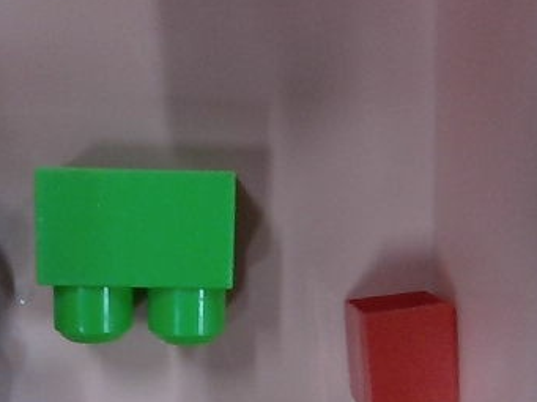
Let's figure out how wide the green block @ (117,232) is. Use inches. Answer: 2.5 inches
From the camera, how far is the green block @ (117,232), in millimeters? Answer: 238 millimeters
